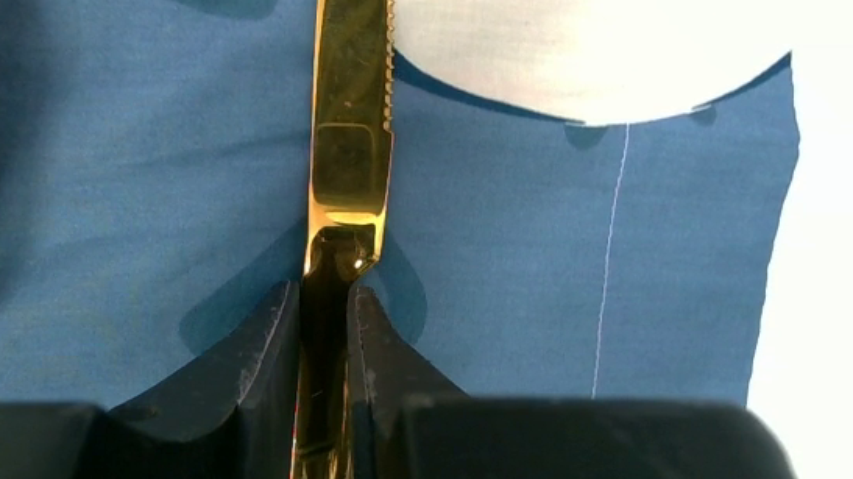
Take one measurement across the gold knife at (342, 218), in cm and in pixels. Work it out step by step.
True size ≈ 1.7 cm
Edges: (308, 217), (383, 221)
Apparent size = √((383 - 308)² + (221 - 217)²) = 75 px
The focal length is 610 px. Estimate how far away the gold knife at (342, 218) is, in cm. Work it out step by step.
Depth = focal length × true size / apparent size = 610 × 1.7 / 75 = 13.8 cm
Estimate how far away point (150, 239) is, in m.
0.139
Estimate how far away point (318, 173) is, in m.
0.139
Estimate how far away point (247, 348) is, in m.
0.100
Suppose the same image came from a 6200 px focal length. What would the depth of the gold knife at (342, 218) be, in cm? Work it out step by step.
Depth = focal length × true size / apparent size = 6200 × 1.7 / 75 = 140.5 cm
